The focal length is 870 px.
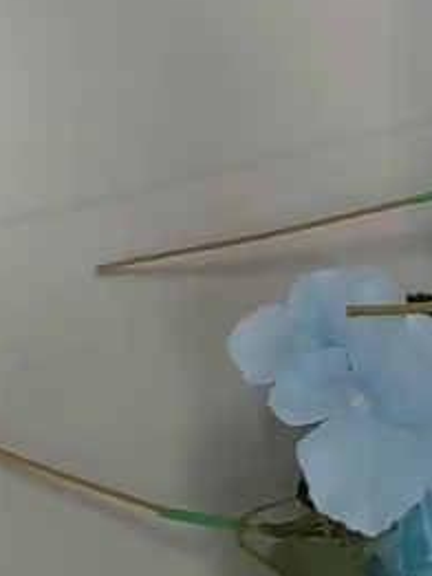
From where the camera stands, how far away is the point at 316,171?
38.8 cm

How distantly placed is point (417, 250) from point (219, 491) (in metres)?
0.130

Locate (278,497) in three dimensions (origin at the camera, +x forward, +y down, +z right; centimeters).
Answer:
(33.3, 8.1, 2.4)

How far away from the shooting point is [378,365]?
0.266 metres

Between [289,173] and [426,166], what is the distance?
60 mm

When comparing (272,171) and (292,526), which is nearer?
(292,526)

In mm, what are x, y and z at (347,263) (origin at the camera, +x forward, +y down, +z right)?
(369, -10, 55)

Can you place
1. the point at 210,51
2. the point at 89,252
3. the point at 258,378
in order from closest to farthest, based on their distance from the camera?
the point at 258,378 → the point at 89,252 → the point at 210,51

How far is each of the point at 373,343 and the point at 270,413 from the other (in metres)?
0.087

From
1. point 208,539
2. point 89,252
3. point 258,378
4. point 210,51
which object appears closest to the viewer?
point 258,378

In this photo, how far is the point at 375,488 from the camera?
10.01 inches

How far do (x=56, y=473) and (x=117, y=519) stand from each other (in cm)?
3.2

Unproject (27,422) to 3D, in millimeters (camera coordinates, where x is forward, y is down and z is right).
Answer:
(357, 56, -78)

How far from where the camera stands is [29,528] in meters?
0.339

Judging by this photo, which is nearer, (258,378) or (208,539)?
(258,378)

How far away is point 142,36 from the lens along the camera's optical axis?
43.1 cm

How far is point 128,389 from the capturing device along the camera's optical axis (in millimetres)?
358

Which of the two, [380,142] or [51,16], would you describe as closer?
[380,142]

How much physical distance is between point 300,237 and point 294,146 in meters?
0.046

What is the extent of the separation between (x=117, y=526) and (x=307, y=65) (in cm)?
22.7

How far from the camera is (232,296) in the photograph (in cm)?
36.9

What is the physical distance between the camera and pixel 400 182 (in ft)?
1.251

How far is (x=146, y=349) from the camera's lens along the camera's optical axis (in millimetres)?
363
